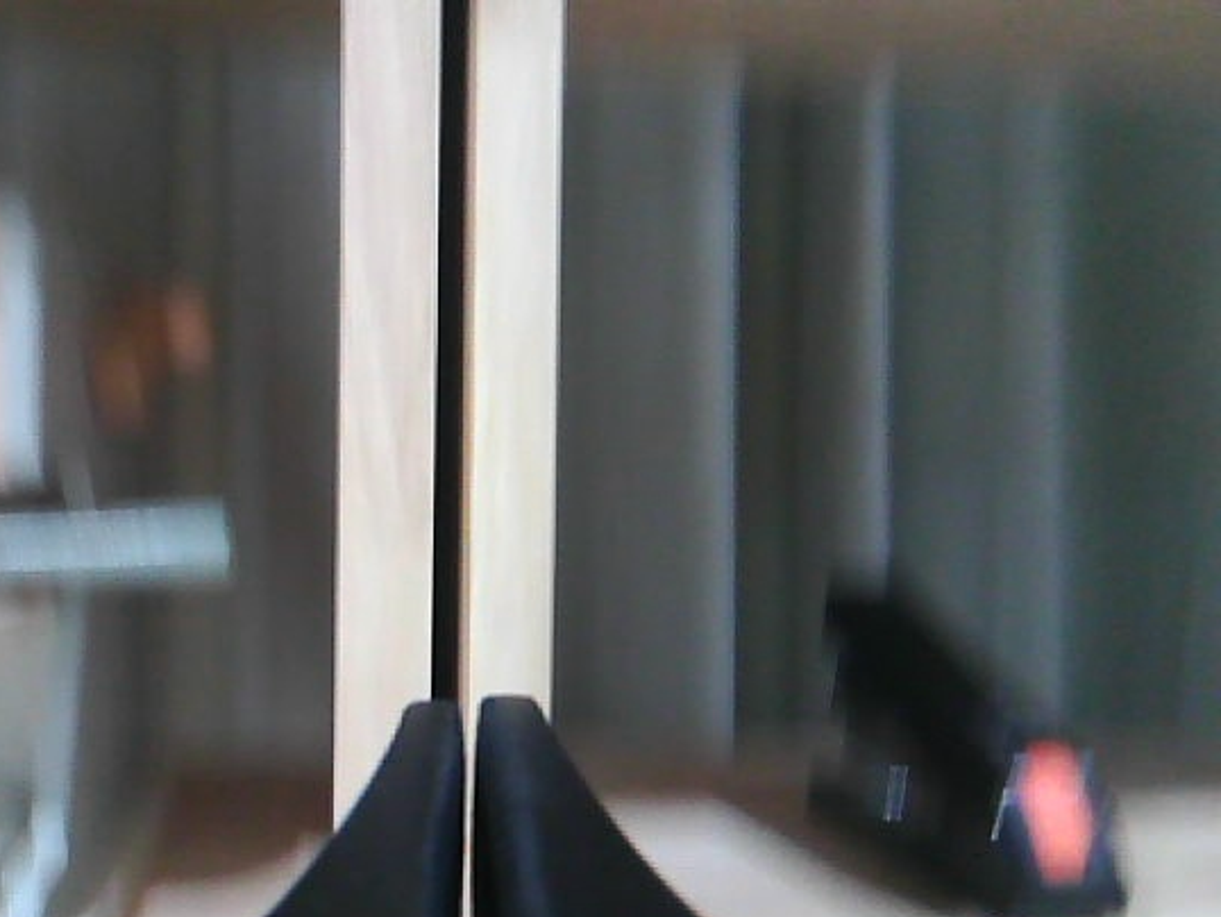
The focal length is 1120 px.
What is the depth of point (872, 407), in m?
0.617
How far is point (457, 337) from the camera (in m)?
0.239
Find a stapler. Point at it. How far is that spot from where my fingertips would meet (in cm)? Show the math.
Where the fingertips would meet: pixel (468, 771), depth ~ 12.0 cm
Stapler: pixel (965, 784), depth ~ 37.3 cm
Forward = object depth - fingertip depth = 37.3 - 12.0 = 25.3 cm
Right of the fingertips ~ 16.5 cm
Down from the fingertips ~ 6.7 cm
Total distance = sqrt(forward**2 + right**2 + down**2) = sqrt(25.3**2 + 16.5**2 + 6.7**2) = 30.9 cm
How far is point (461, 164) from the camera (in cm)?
23.9
